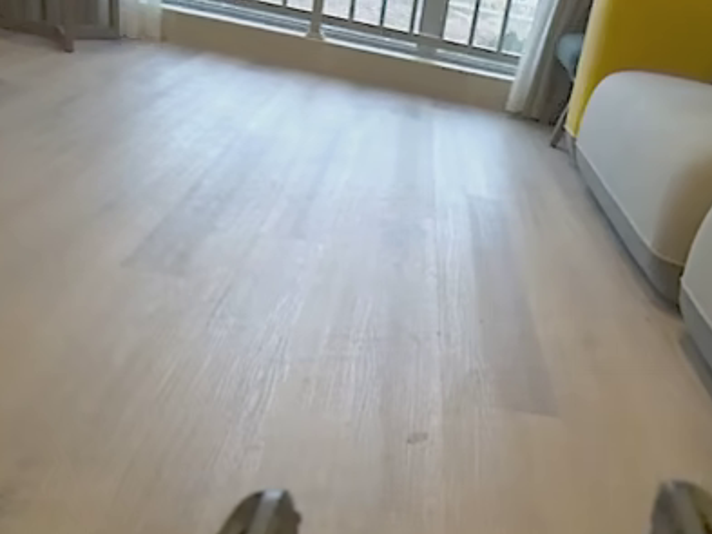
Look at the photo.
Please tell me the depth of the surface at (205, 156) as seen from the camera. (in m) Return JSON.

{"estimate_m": 2.359}

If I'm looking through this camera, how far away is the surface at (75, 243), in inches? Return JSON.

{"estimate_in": 67.1}

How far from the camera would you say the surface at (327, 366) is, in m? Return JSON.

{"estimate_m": 1.373}

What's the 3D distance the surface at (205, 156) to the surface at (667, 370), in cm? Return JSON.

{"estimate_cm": 131.4}

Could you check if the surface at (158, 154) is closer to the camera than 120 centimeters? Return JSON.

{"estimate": false}

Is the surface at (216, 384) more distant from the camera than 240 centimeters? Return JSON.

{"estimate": false}

